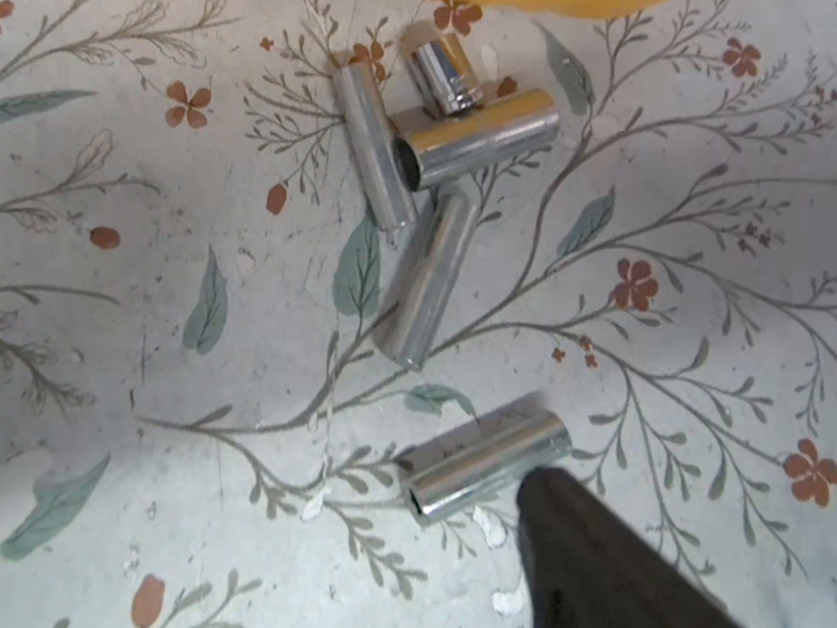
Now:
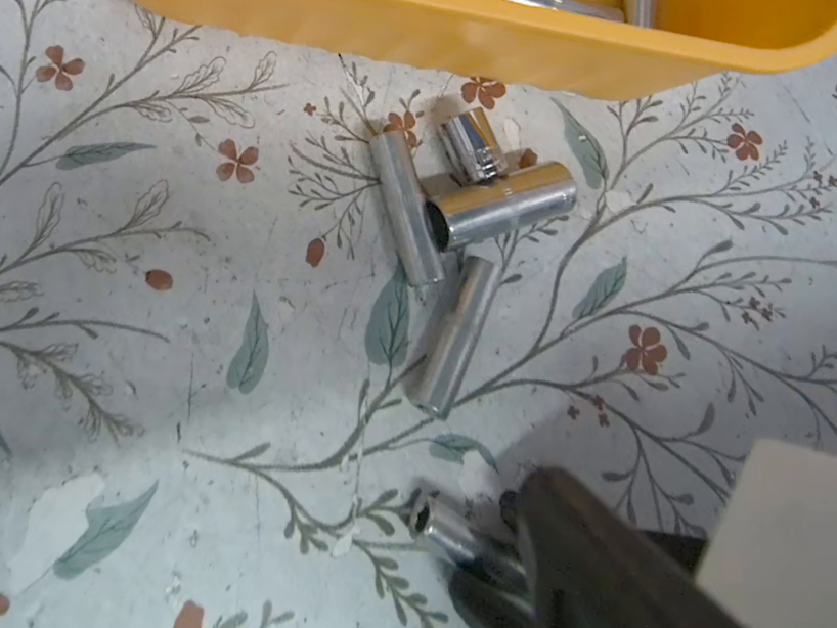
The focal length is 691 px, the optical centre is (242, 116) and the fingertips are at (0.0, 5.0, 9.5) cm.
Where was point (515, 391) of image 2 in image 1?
[496, 335]
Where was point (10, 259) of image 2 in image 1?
out of view
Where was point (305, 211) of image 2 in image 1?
[264, 155]
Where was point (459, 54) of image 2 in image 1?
out of view
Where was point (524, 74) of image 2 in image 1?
out of view
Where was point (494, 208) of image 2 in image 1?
[470, 141]
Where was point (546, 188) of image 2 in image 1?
[527, 117]
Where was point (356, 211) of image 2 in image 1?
[320, 152]
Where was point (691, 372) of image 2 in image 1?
[684, 306]
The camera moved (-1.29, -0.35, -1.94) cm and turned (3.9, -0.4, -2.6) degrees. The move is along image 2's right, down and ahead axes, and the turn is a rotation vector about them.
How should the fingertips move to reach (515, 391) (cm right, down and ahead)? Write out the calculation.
Match in image 1: (496, 335)
Lens distortion: small
Corrected for the turn = (496, 335) rotated by (-3.9, 0.4, 2.6) degrees = (496, 400)
Parallax in x = 496 − 515 = -19 px
Pixels from centre = 496 − 242 = 254 px
Depth = (focal length × move right − pixels from centre × move ahead) / parallax = (691 × (-1.29) − 254 × (-1.94)) / (-19) = (-891.39 − (-492.76)) / (-19) = -398.63 / (-19) = 21.0 cm
Right of the camera ≈ 8.3 cm
Down from the camera ≈ 7.8 cm
From the fingertips = (right, down, depth) − fingertips = (8.3, 7.8, 21.0) − (0.0, 5.0, 9.5) = (8.3, 2.8, 11.5) cm
Would the fingertips close on that exact spot? no
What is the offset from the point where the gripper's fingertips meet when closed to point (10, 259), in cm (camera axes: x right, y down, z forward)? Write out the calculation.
Match in image 1: out of view, so can't triangulate
Depth ≈ 19.8 cm
Right of the camera ≈ -6.6 cm
Down from the camera ≈ 3.8 cm
From the fingertips = (right, down, depth) − fingertips = (-6.6, 3.8, 19.8) − (0.0, 5.0, 9.5) = (-6.6, -1.2, 10.3) cm
Would the fingertips close on that exact spot? no
